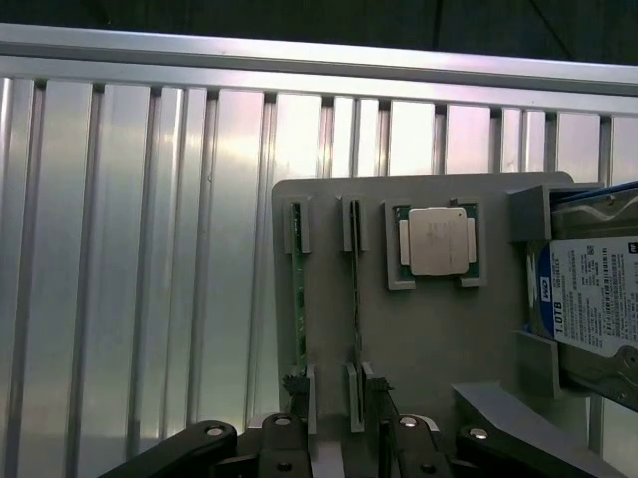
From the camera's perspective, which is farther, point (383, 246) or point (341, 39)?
point (341, 39)

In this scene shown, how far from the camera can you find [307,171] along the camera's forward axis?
26.9 centimetres

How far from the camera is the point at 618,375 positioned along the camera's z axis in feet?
0.61

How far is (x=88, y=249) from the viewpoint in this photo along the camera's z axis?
26.4 centimetres

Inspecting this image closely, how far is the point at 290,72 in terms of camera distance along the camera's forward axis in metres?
0.28

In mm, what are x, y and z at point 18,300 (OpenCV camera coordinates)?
(-202, 38, 261)

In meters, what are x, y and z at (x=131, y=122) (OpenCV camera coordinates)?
(-0.128, -0.083, 0.267)

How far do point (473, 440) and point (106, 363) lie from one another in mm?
248

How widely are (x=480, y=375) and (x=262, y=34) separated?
3.640ft

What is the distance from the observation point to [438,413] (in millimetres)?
261

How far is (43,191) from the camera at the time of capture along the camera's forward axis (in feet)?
0.86

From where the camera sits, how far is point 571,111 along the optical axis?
27.9 centimetres

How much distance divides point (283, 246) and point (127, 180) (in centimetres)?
11.6

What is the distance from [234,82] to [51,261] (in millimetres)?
174

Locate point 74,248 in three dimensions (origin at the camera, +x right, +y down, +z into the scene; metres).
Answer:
(-0.164, 0.003, 0.262)

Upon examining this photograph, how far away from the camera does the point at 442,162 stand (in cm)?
27.3

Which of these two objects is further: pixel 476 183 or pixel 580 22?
pixel 580 22

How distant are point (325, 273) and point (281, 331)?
0.157 ft

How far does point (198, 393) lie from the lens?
0.858 feet

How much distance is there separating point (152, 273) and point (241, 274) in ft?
0.20

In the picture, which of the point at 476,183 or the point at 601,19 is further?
the point at 601,19
